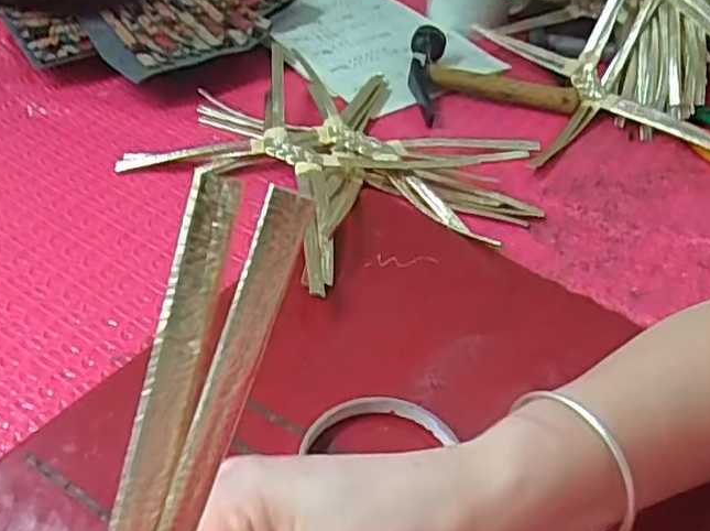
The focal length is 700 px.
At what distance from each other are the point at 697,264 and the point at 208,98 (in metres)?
0.41

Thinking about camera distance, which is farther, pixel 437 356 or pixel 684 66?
pixel 684 66

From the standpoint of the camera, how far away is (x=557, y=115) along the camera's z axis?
2.034ft

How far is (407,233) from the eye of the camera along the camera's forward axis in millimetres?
470

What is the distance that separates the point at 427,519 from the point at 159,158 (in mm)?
401

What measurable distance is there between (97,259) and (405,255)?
0.651 ft

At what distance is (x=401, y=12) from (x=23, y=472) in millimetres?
654

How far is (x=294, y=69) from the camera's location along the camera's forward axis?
0.67m

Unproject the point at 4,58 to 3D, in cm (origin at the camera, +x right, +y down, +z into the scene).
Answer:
(-29.3, -17.3, 58.8)

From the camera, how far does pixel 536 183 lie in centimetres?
54.9

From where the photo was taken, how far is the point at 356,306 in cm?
41.7

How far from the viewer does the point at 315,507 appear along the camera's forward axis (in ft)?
0.62

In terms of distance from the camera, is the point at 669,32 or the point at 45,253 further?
the point at 669,32

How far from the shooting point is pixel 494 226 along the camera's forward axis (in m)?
0.51

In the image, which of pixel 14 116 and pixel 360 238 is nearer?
pixel 360 238

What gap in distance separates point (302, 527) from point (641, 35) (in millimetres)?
592

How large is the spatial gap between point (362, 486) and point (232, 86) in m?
0.46

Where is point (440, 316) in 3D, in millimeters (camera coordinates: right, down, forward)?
(50, 30, 408)

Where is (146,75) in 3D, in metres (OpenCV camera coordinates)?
(-0.175, -0.159, 0.589)

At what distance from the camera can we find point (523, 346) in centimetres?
40.5

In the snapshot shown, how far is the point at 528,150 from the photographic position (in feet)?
1.93

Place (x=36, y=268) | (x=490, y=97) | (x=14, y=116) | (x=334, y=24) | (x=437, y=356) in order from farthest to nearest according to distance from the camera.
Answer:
(x=334, y=24) → (x=490, y=97) → (x=14, y=116) → (x=36, y=268) → (x=437, y=356)

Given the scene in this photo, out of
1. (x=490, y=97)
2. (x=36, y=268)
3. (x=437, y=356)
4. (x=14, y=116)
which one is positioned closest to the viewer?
(x=437, y=356)
